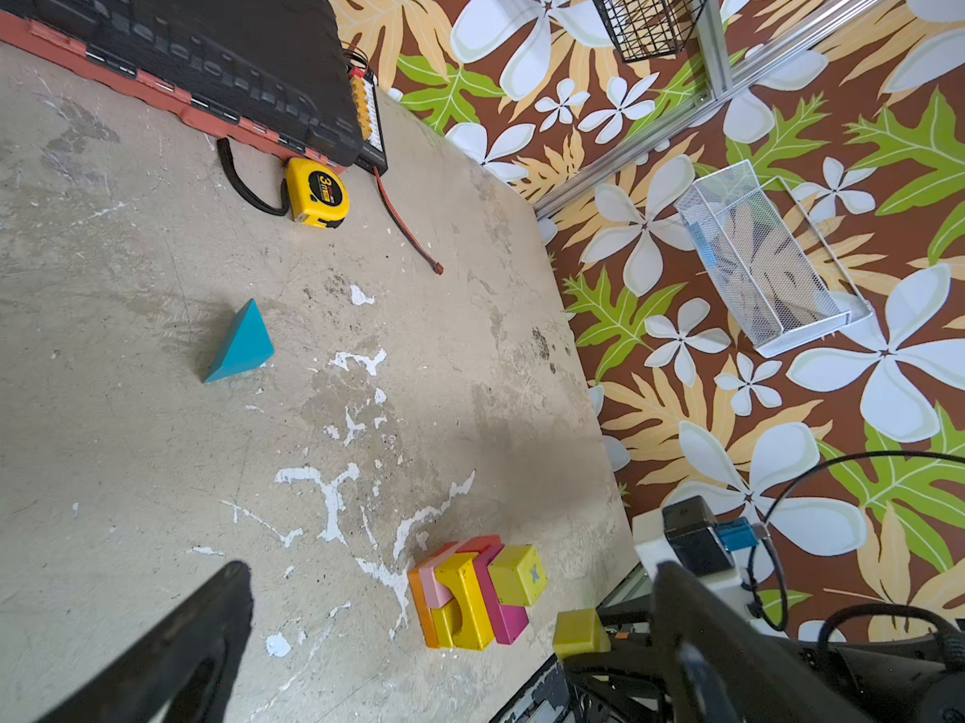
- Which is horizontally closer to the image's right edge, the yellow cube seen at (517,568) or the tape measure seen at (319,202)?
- the yellow cube
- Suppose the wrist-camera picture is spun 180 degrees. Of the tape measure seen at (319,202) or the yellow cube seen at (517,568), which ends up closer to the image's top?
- the yellow cube
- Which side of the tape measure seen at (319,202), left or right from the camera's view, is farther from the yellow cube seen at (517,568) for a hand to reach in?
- left
